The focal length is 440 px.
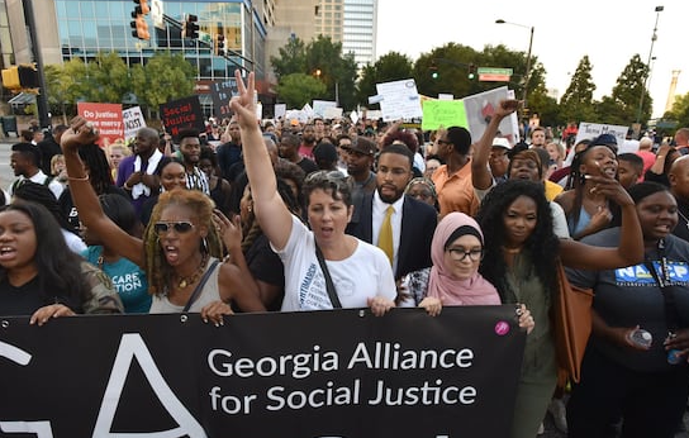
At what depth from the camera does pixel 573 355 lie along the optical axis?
93.1 inches

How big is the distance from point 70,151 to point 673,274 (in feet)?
11.6

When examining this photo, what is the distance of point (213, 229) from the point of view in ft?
8.19

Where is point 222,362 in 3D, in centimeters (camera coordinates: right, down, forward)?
(-58, 69, 206)

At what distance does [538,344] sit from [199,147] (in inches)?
183

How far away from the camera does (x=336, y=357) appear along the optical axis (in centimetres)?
210

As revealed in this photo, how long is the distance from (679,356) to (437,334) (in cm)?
142

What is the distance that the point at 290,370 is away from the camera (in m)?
2.09

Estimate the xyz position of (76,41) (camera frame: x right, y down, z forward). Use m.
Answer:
(-28.04, -18.61, 45.35)

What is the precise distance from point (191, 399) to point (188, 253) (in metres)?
0.72

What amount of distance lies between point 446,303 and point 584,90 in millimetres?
59332

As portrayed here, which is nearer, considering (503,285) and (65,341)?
(65,341)

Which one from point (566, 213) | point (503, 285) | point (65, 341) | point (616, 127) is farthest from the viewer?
point (616, 127)

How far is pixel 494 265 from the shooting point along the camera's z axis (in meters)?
2.40

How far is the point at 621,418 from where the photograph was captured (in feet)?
10.8

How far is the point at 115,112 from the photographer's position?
28.4 ft

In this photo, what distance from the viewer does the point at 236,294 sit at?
7.21 feet

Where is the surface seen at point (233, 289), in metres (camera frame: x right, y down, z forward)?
(-0.56, 0.36, 2.20)

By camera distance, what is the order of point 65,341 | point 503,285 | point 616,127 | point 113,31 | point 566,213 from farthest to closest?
point 113,31
point 616,127
point 566,213
point 503,285
point 65,341

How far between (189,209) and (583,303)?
89.1 inches

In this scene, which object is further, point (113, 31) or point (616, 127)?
point (113, 31)

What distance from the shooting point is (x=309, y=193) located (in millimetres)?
2270

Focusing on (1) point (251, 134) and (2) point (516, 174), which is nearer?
(1) point (251, 134)
